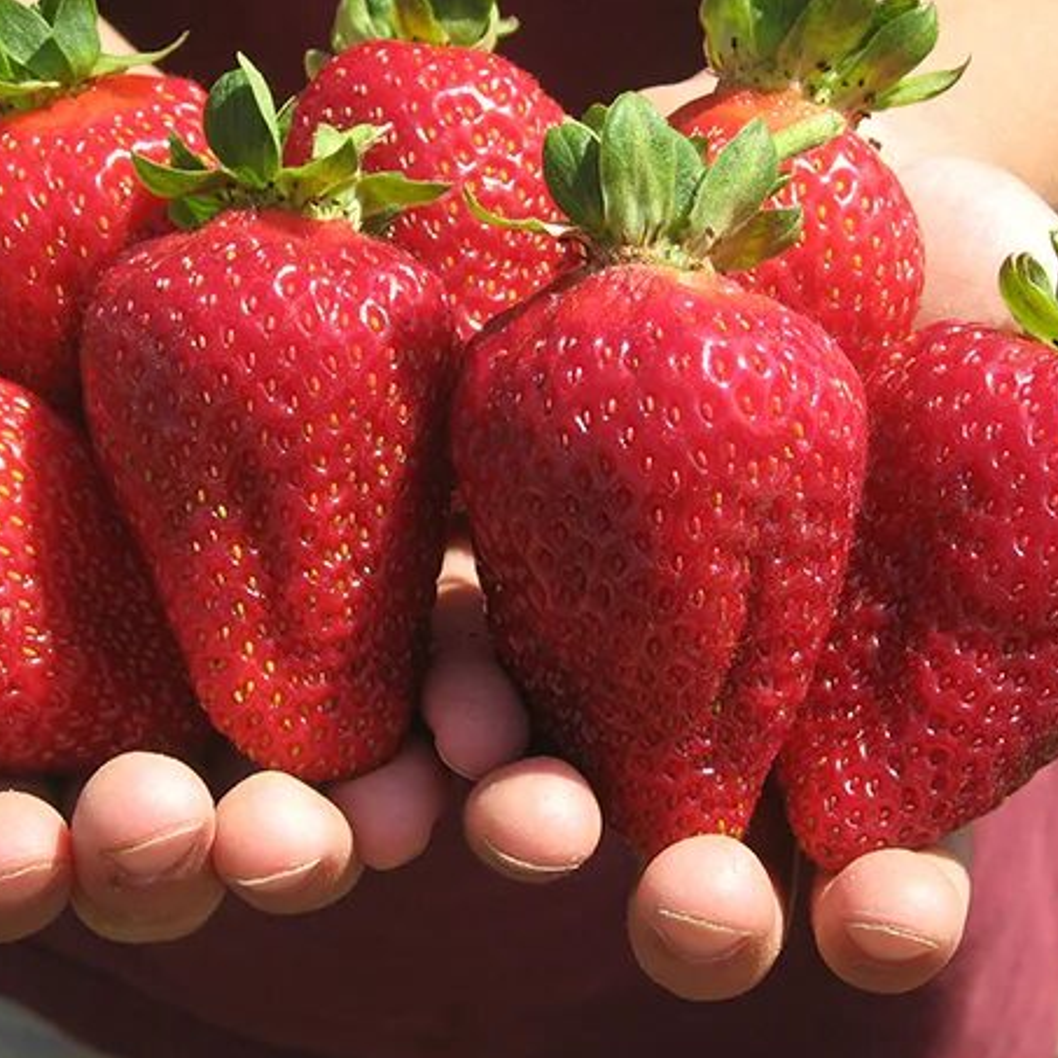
**Question:** how far between the ripe strawberry at 657,482 and the green strawberry calyx at 669,188
**Answer:** 3.2 cm

**Question:** How far is the green strawberry calyx at 669,188 from where the picture was taken?
**Answer:** 35.0 cm

**Question:** nearer the camera? point 543,958 or point 1003,223
**Answer:** Point 1003,223

**Question:** Estimate the distance between the camera and the ripe strawberry at 657,482.
**Answer:** 34.4 cm

**Question:** How far do you reckon point 543,958 is from point 655,272?
**Answer:** 14.8 cm

**Question:** In the actual world, point 1003,223 is how far from point 1052,106?
**Answer:** 7.8 cm

**Question:** What's the z-distance of point 655,272 from the camera?
**Answer:** 35.0 cm

